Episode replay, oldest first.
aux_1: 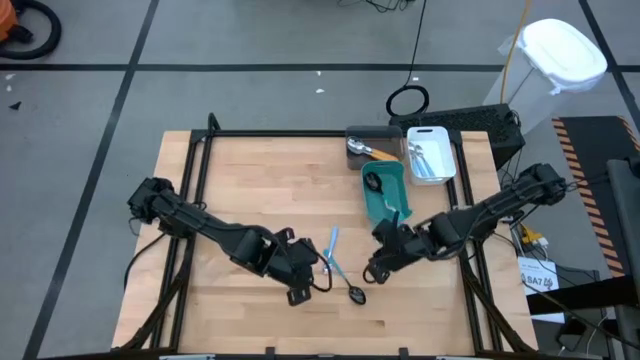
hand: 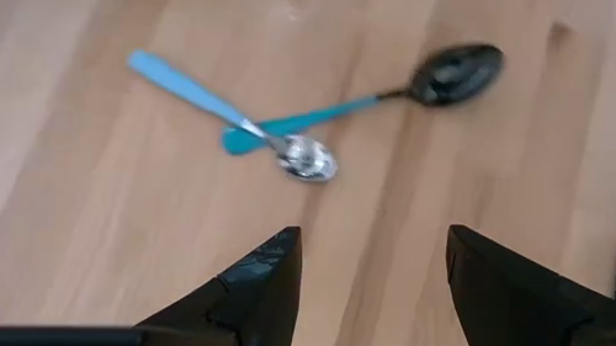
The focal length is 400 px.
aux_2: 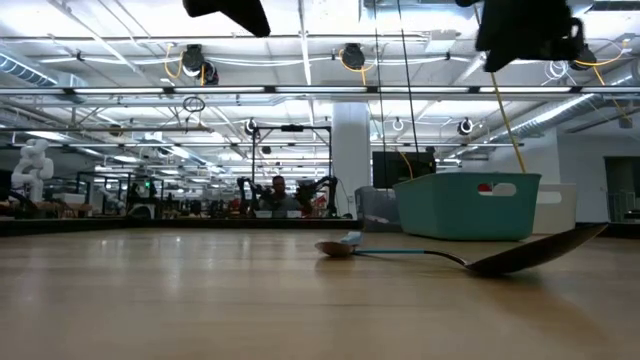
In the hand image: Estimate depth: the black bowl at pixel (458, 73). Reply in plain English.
The camera sees the black bowl at pixel (458, 73) at a depth of 27.0 cm.
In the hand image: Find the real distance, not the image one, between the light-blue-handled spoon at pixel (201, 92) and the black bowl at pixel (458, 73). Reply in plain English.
As the crow flies, the light-blue-handled spoon at pixel (201, 92) to the black bowl at pixel (458, 73) is 17.8 cm.
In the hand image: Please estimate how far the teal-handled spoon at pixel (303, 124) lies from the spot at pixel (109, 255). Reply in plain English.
The estimated distance from the spot at pixel (109, 255) to the teal-handled spoon at pixel (303, 124) is 15.5 cm.
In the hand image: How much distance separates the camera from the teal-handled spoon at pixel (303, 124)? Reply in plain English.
Looking through the camera, the teal-handled spoon at pixel (303, 124) is about 28.2 cm away.
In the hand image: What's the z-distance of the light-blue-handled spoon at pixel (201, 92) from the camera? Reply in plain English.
The distance between the lens and the light-blue-handled spoon at pixel (201, 92) is 28.1 cm.
